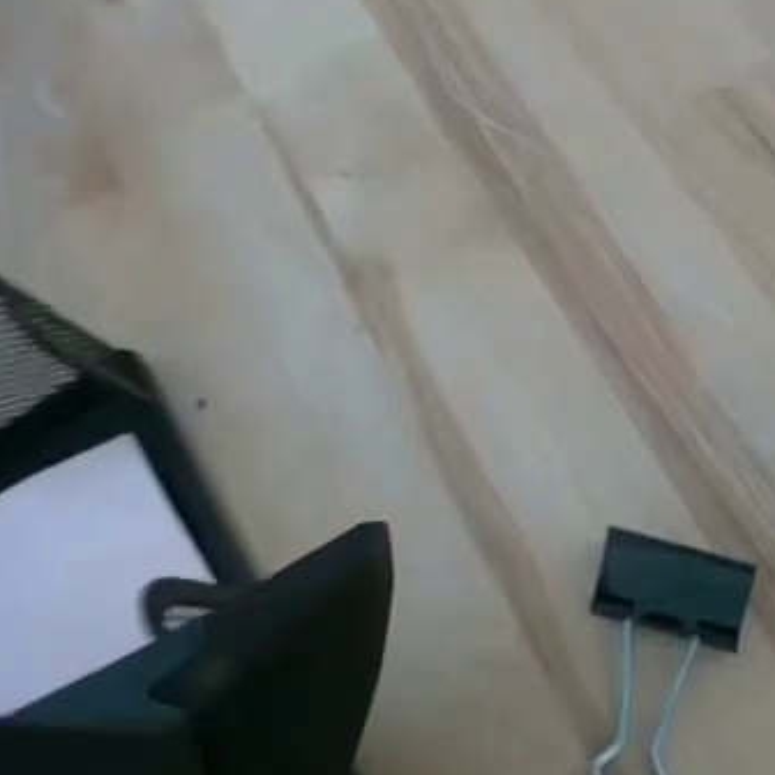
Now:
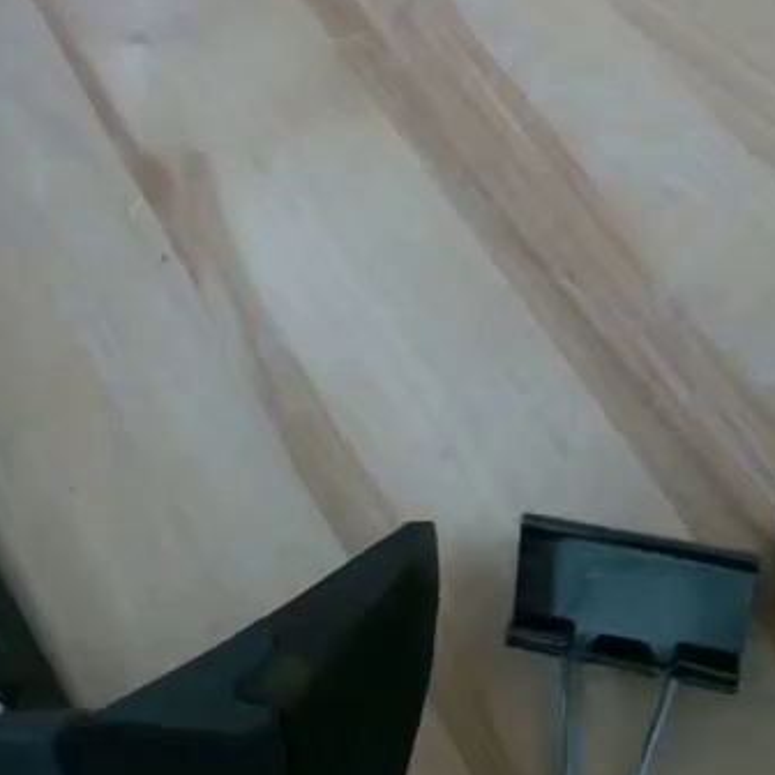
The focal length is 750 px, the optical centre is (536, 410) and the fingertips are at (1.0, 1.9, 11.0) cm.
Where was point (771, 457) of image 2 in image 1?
[767, 502]
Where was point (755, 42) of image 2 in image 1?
out of view
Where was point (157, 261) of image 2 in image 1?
[352, 334]
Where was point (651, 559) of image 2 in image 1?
[687, 561]
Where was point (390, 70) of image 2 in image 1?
[524, 214]
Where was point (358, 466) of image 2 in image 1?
[488, 484]
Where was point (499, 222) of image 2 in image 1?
[593, 327]
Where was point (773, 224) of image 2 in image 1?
out of view
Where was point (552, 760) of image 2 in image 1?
[615, 694]
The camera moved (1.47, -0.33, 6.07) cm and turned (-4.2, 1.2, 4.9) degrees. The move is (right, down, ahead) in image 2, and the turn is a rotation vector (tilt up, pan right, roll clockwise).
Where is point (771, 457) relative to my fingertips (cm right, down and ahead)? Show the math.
In image 1: (767, 502)
Lens distortion: small
Without the rotation = (767, 502) rotated by (4.2, -1.2, -4.9) degrees = (753, 427)
Disparity in y = 427 - 457 = -30 px
Pixels from centre = 427 - 410 = 17 px
Depth = (focal length * move down - pixels from centre * move ahead) / disparity = (750 * (-0.33) - 17 * 6.07) / (-30) = (-247.5 - 103.19) / (-30) = -350.69 / (-30) = 11.7 cm
Right of the camera = (x - centre x) * depth / focal length = (771 - 536) * 11.7 / 750 = 3.7 cm
Down from the camera = (y - centre y) * depth / focal length = (457 - 410) * 11.7 / 750 = 0.7 cm
Offset = (right, down, depth) - fingertips = (3.7, 0.7, 11.7) - (1.0, 1.9, 11.0) = (2.7, -1.2, 0.7) cm
Between the fingers? maybe
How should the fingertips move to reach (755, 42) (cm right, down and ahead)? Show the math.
In image 1: out of view, so can't triangulate
Depth ~ 13.1 cm
Right of the camera = (x - centre x) * depth / focal length = (755 - 536) * 13.1 / 750 = 3.8 cm
Down from the camera = (y - centre y) * depth / focal length = (42 - 410) * 13.1 / 750 = -6.4 cm
Offset = (right, down, depth) - fingertips = (3.8, -6.4, 13.1) - (1.0, 1.9, 11.0) = (2.8, -8.3, 2.1) cm
Between the fingers? no
